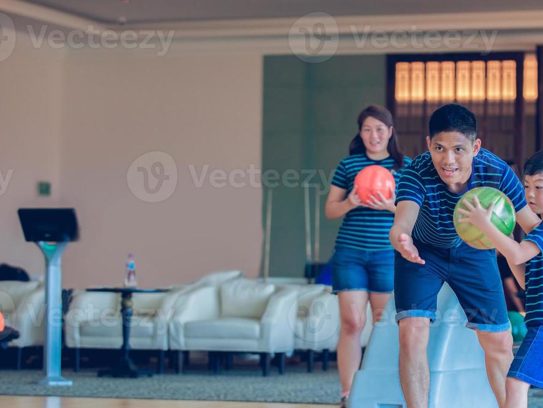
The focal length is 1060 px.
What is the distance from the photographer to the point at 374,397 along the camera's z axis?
470cm

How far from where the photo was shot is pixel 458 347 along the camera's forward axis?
476 cm

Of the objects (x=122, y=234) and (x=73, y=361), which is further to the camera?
(x=122, y=234)

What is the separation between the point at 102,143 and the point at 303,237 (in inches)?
110

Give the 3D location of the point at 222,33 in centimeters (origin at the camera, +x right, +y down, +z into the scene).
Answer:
(-57, -200, 1247)

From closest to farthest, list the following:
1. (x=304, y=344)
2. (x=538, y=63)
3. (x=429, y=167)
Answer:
(x=429, y=167) < (x=304, y=344) < (x=538, y=63)

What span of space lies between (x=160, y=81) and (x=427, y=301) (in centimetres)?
958

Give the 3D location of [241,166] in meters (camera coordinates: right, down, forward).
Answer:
(-0.36, -0.44, 12.58)

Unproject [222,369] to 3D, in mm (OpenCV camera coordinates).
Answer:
(-418, 1421, 9162)

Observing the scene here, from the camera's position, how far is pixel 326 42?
12.3m

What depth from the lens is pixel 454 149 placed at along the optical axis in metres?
3.41

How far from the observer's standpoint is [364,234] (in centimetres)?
488

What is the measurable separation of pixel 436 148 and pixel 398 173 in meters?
1.41

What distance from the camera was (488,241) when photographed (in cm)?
316

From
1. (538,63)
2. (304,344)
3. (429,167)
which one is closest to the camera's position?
(429,167)

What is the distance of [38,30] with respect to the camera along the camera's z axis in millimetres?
12315

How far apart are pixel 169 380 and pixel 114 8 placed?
5233 mm

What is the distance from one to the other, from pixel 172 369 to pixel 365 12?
4.68 metres

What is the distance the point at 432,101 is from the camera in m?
12.0

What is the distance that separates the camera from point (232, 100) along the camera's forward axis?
1261 cm

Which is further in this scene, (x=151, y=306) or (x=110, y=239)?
(x=110, y=239)

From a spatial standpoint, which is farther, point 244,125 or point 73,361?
point 244,125

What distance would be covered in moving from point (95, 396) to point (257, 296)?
255 centimetres
